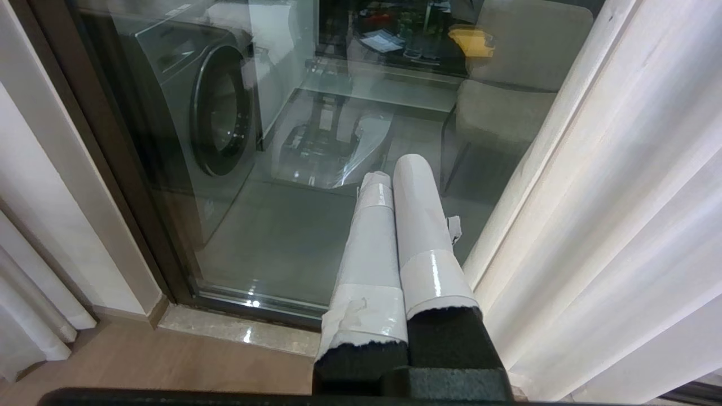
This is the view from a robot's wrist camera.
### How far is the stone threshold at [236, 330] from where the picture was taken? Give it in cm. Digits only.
122.9

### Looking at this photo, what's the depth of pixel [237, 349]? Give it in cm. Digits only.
119.4

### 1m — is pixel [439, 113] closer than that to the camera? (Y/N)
Y

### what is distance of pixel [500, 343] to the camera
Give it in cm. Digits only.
84.6

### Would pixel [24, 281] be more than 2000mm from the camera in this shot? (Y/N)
N

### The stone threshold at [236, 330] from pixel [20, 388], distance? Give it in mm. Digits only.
618

